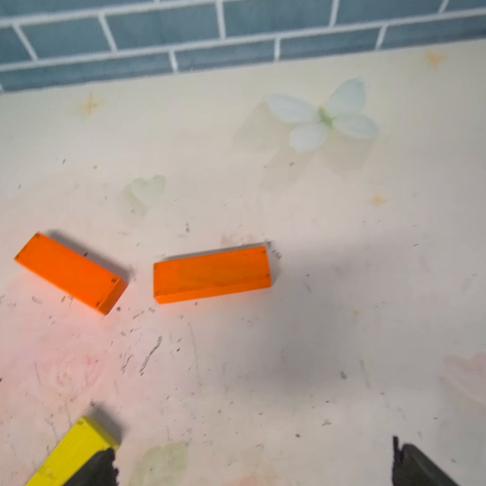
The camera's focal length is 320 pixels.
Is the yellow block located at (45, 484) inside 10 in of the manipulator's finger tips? Yes
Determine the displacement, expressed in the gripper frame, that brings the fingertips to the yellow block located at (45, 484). Left 4.9 in, then down 4.1 in, then forward 2.3 in
